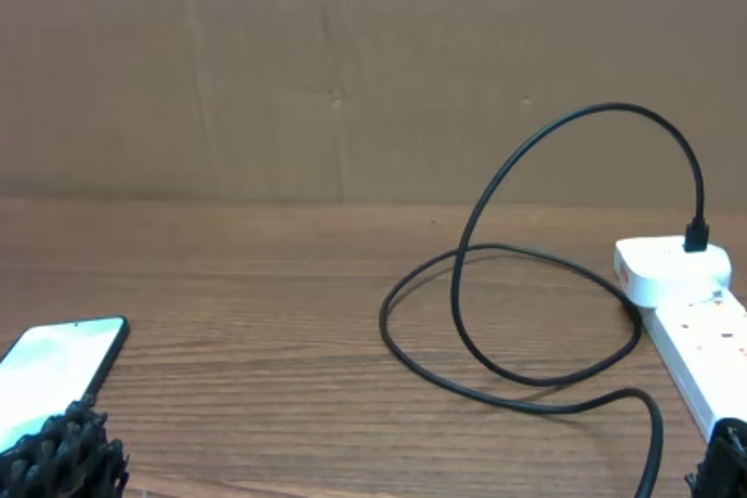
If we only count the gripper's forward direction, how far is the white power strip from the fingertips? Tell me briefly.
About 198 mm, forward only.
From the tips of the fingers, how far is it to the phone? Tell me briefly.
Roughly 392 mm.
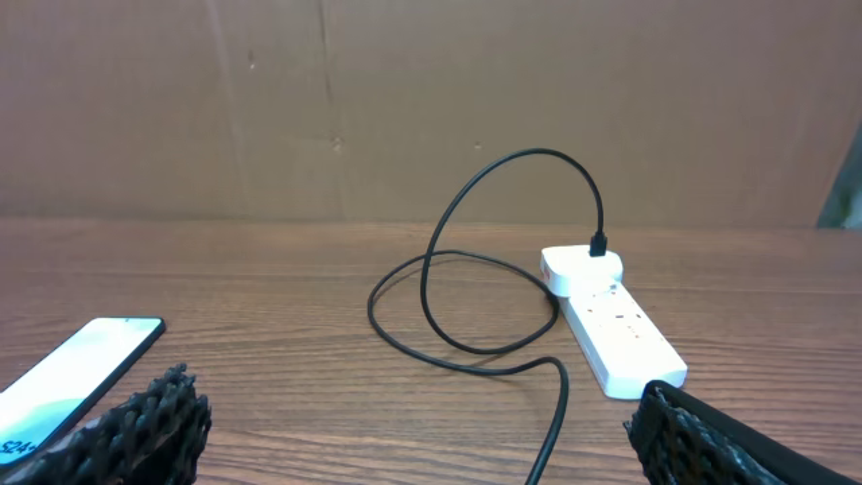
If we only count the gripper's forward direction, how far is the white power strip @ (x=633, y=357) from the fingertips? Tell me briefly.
About 200 mm, forward only.
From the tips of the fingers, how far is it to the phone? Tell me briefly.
Roughly 385 mm.
